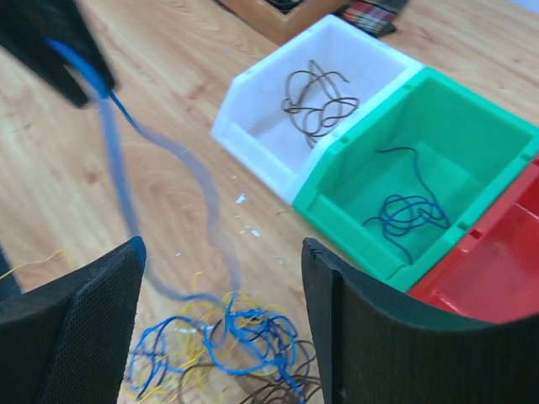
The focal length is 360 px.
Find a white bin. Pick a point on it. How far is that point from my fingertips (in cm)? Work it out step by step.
Where the fingertips would meet: pixel (223, 247), depth: about 14.9 cm
White bin: pixel (258, 149), depth: about 35.6 cm
Forward = object depth - fingertip depth = 35.6 - 14.9 = 20.7 cm
Right of the fingertips: about 2.5 cm
Down from the fingertips: about -6.9 cm
Straight-line distance = sqrt(forward^2 + right^2 + down^2) = sqrt(20.7^2 + 2.5^2 + (-6.9)^2) = 22.0 cm
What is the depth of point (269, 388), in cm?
29.2
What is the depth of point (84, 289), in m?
0.09
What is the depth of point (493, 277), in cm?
31.9
